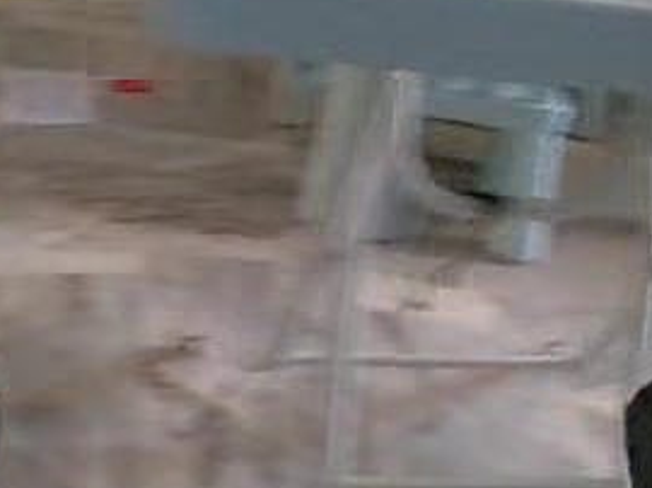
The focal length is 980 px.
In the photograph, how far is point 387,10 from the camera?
0.44 meters

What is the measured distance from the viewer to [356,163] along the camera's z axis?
90.2cm

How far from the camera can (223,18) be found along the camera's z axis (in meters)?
0.43

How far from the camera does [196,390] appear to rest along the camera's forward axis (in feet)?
4.29

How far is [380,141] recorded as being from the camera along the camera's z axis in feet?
2.92
